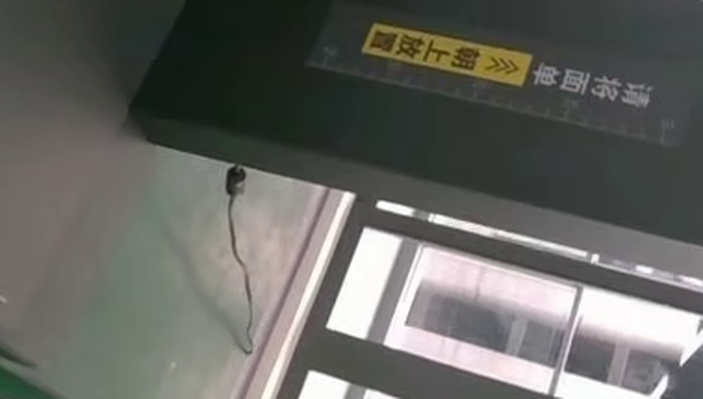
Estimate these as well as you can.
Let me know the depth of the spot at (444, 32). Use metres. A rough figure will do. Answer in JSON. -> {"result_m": 0.46}
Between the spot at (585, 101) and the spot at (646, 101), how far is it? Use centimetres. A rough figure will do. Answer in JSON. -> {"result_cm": 3}
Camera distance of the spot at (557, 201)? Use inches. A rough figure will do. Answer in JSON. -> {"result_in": 16}
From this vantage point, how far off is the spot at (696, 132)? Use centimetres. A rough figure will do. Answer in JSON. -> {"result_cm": 41}
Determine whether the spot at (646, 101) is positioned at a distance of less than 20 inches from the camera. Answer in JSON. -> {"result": true}
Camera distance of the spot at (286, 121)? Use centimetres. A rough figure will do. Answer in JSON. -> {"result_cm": 44}
